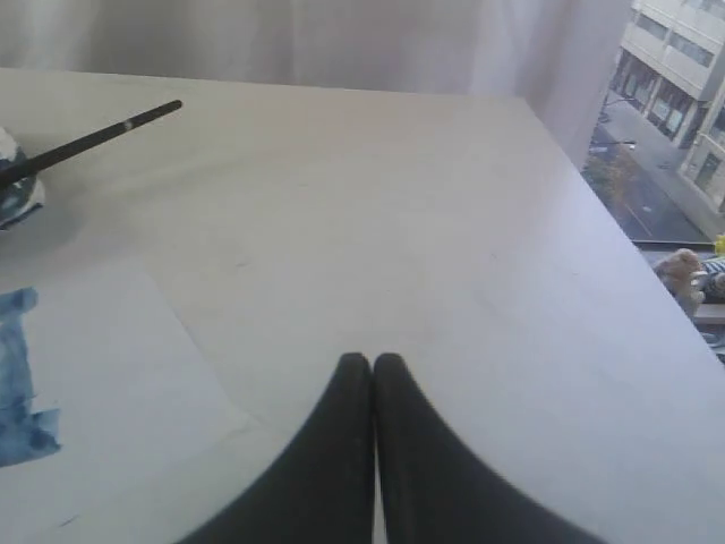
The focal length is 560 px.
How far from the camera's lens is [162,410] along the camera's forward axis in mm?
294

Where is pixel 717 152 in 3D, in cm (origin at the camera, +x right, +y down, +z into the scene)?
(153.0, -41.2, 241.5)

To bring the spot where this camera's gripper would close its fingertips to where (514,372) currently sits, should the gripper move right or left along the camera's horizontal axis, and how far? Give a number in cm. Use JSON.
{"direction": "right", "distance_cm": 9.1}

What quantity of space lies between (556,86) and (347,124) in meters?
0.343

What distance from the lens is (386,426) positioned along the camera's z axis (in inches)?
3.52

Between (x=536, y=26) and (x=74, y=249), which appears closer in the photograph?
(x=74, y=249)

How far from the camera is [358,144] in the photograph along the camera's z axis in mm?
582

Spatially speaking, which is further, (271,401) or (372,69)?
(372,69)

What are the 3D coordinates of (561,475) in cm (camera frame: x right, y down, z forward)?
(10.0, 11.3, 28.0)

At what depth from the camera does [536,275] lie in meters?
0.418

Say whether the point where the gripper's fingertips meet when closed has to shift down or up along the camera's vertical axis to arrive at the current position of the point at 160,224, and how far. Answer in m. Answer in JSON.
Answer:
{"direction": "up", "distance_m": 0.052}

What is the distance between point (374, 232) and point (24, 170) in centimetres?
27.6

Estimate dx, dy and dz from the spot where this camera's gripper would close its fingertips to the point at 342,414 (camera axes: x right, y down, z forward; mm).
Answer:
(-5, -7, -29)

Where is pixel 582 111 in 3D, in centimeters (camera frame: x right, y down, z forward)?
(31.5, -19.5, 79.8)

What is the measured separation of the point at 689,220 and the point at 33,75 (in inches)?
78.95

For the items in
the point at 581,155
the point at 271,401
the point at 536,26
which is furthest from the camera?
the point at 581,155

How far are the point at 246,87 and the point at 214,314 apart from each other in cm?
40.8

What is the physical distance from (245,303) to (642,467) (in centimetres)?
24.6

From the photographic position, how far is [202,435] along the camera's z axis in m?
0.284

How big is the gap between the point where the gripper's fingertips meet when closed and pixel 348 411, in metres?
0.030

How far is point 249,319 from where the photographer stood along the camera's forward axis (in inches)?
14.00

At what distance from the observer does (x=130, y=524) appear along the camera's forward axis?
245mm

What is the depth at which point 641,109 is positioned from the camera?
110.81 inches

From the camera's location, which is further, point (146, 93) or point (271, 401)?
point (146, 93)

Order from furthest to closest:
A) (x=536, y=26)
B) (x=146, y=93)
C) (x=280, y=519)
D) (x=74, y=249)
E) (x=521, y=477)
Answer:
(x=536, y=26) → (x=146, y=93) → (x=74, y=249) → (x=521, y=477) → (x=280, y=519)

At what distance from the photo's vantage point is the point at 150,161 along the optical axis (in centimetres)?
51.5

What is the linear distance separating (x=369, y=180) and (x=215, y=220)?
0.150m
